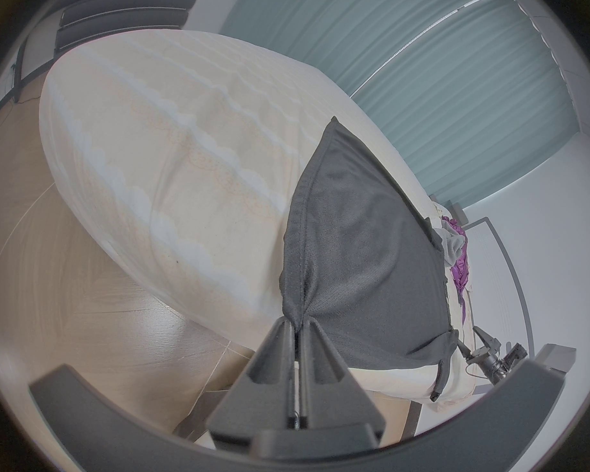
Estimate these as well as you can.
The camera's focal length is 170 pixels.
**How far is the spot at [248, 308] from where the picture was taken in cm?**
Maybe 10.7 cm.

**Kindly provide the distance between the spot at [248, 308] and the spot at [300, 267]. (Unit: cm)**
My estimate is 4.7 cm.

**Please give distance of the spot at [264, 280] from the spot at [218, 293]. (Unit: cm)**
Close to 3.3 cm.

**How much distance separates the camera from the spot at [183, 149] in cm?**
Close to 10.4 cm.

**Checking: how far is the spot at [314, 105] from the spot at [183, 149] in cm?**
Close to 35.3 cm.

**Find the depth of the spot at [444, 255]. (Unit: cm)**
Close to 50.7 cm.

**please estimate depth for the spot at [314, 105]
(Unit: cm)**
I'd say 32.7 cm.

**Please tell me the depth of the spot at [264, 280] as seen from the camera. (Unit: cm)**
About 11.2 cm from the camera.

